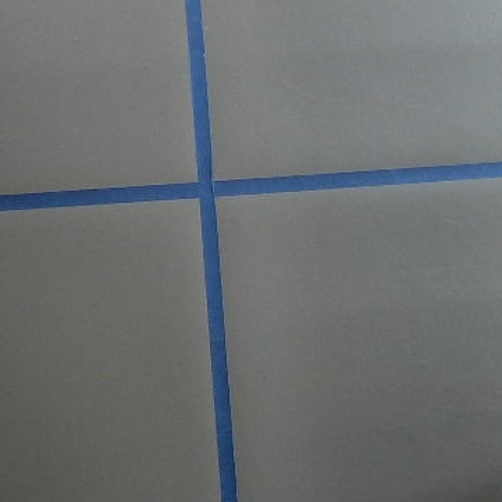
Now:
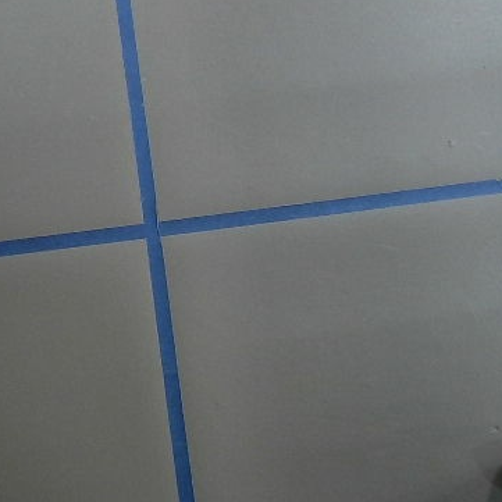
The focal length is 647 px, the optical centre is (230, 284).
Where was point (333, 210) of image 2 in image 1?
[397, 180]
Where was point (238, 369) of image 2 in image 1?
[288, 341]
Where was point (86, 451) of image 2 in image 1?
[126, 417]
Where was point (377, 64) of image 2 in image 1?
[454, 27]
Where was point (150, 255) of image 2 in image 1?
[203, 216]
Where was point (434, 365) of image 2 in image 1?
[493, 348]
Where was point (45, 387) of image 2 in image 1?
[86, 348]
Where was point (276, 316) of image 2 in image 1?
[331, 288]
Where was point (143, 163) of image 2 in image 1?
[201, 118]
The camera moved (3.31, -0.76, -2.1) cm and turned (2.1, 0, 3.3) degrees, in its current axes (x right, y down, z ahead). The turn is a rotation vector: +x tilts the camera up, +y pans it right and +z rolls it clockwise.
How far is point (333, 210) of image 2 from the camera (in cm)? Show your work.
Match in image 1: (397, 180)
Lens distortion: small
Corrected for the turn = (397, 180) rotated by (-2.1, 0, -3.3) degrees = (391, 195)
Disparity in x = 391 - 333 = 58 px
Pixels from centre = 391 - 230 = 161 px
Depth = (focal length * move right - pixels from centre * move ahead) / disparity = (647 * 3.31 - 161 * (-2.1)) / 58 = (2141.57 - (-338.1)) / 58 = 2479.67 / 58 = 42.8 cm
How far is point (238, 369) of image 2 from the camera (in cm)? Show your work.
Match in image 1: (288, 341)
Lens distortion: small
Corrected for the turn = (288, 341) rotated by (-2.1, 0, -3.3) degrees = (292, 362)
Disparity in x = 292 - 238 = 54 px
Pixels from centre = 292 - 230 = 62 px
Depth = (focal length * move right - pixels from centre * move ahead) / disparity = (647 * 3.31 - 62 * (-2.1)) / 54 = (2141.57 - (-130.2)) / 54 = 2271.77 / 54 = 42.1 cm
